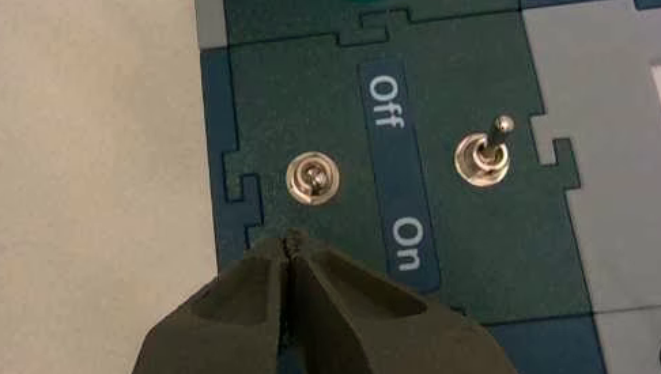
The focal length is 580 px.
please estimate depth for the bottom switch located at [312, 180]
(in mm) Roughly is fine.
188 mm.
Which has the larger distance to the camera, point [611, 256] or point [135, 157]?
Point [135, 157].
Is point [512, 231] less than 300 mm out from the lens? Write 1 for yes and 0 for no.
1
